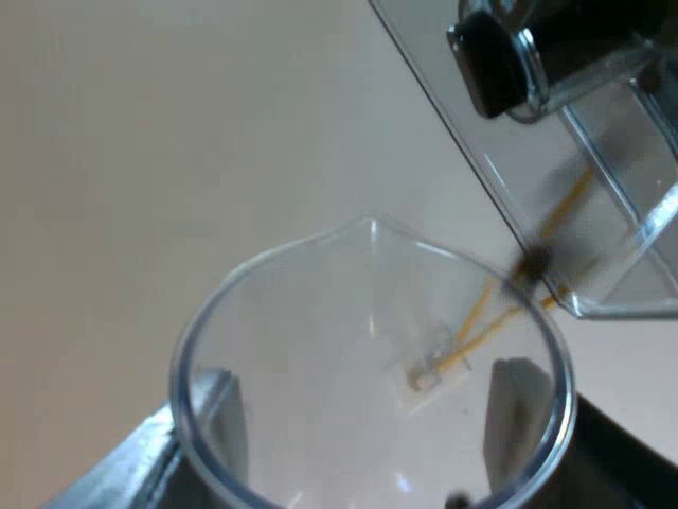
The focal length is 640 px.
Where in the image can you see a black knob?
(491,58)

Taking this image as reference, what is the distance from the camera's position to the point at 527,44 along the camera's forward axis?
5.23 inches

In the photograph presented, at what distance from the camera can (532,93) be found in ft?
0.467

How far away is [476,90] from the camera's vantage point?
0.492ft

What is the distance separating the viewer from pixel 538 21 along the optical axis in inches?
5.03

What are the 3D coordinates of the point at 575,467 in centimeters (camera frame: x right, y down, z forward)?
(2.9, 2.5, 8.1)

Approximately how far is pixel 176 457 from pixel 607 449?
2.20 inches

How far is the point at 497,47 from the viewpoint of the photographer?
0.140m

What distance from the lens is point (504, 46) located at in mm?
138

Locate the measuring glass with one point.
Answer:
[372,350]

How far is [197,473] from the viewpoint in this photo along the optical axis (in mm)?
90

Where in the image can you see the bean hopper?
(499, 147)

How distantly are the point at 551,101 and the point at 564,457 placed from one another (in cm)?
8.5

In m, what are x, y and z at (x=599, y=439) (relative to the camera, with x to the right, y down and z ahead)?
(0.033, 0.022, 0.085)

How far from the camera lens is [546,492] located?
3.61 inches
